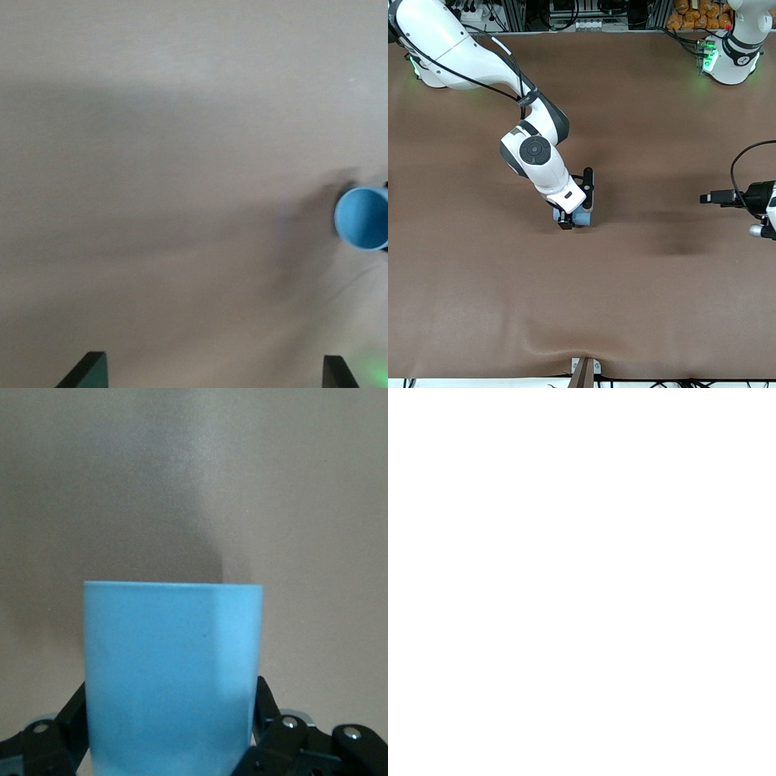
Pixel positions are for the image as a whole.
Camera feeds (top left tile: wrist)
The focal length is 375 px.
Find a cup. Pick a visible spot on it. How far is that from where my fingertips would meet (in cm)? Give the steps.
Where the fingertips would meet: pixel (215, 376), depth ≈ 16.4 cm
Cup: pixel (377, 218), depth ≈ 49.1 cm
Ahead = object depth - fingertip depth = 49.1 - 16.4 = 32.7 cm
Right of the fingertips ≈ 19.2 cm
Down from the fingertips ≈ -8.5 cm
Distance = √(ahead² + right² + down²) = √(32.7² + 19.2² + (-8.5)²) = 38.9 cm
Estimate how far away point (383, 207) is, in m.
0.49
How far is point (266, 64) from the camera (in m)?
0.34
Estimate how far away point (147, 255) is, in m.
0.33
